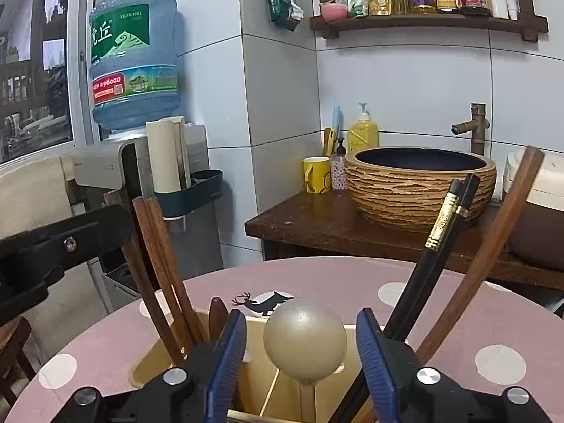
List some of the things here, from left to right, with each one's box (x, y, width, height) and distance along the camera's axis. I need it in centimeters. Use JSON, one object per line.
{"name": "brown wooden chopstick", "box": [146, 198, 63, 144], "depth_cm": 18.8}
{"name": "yellow mug", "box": [303, 156, 28, 38], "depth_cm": 94.6}
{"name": "brown wash basin", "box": [345, 147, 151, 84], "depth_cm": 58.3}
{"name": "yellow pump bottle", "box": [348, 102, 31, 51], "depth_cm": 93.8}
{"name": "bronze faucet", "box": [452, 103, 38, 53], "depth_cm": 73.3}

